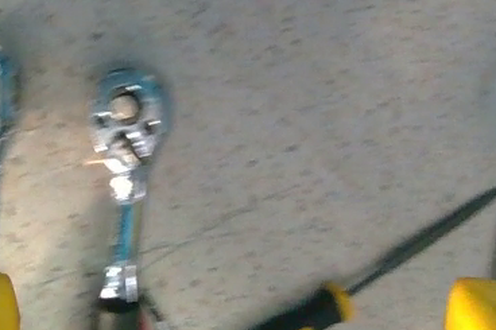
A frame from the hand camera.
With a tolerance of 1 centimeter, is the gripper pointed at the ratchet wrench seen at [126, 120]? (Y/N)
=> N.
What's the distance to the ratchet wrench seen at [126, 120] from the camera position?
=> 17 centimeters.
